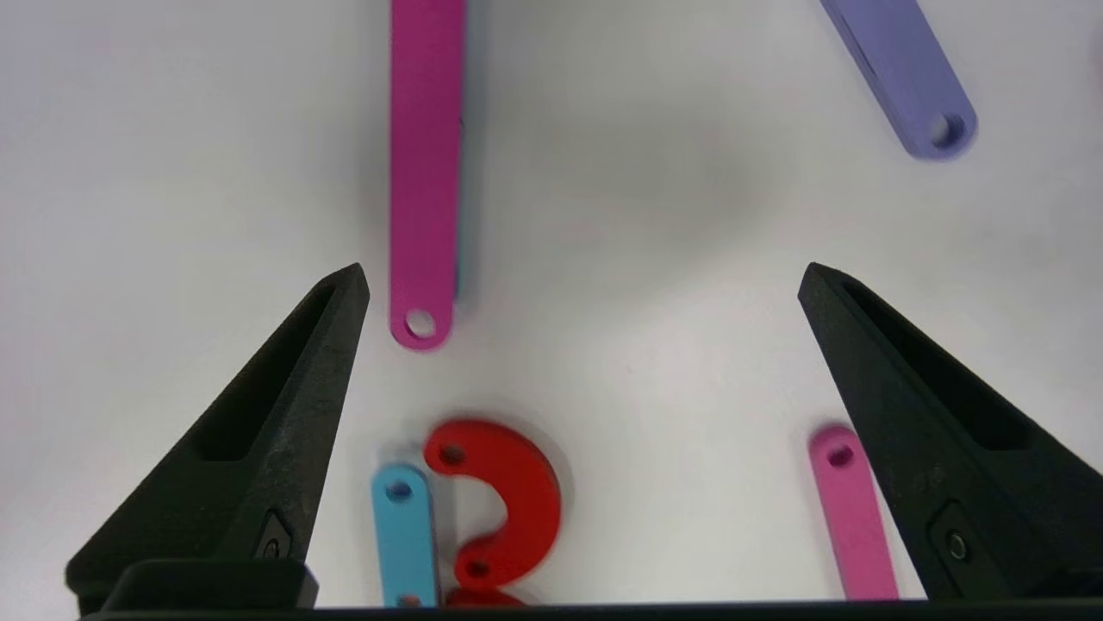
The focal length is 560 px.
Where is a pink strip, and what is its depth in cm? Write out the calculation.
Position in the image: (434, 123)
Opposite edges: (390, 174), (458, 175)
Apparent size = sqrt((458 - 390)^2 + (175 - 174)^2) = 68 px
Actual size: about 2.0 cm
Depth = focal length * actual size / apparent size = 560 * 2.0 / 68 = 16.5 cm
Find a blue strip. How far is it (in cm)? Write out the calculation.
Position in the image: (400, 488)
Opposite edges: (377, 539), (433, 533)
Apparent size = sqrt((433 - 377)^2 + (539 - 533)^2) = 56 px
Actual size: about 2.0 cm
Depth = focal length * actual size / apparent size = 560 * 2.0 / 56 = 20.0 cm
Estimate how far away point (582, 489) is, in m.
0.208
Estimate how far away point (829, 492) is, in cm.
20.0
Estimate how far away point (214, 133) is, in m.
0.176
